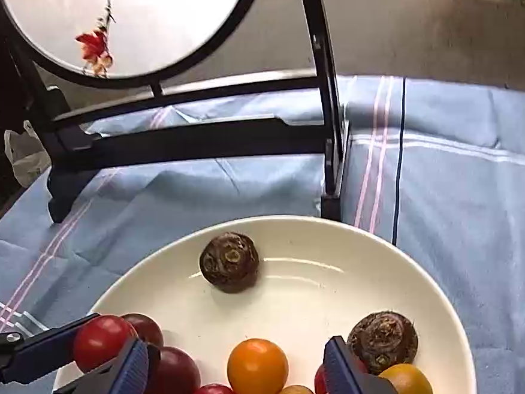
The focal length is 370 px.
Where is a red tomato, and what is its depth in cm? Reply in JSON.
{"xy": [99, 340], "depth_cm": 15.1}
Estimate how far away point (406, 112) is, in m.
0.391
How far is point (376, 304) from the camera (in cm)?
22.8
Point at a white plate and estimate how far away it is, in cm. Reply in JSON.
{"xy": [325, 273], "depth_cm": 25.4}
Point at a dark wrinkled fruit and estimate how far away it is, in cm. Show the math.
Position in the image: (229, 259)
Endpoints: (222, 290), (236, 232)
Size in pixels = √((236 - 222)² + (290 - 232)²) = 60 px
True size ≈ 4.3 cm
Depth = focal length · true size / size in pixels = 370 · 4.3 / 60 = 26.5 cm
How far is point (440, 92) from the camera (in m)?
0.414
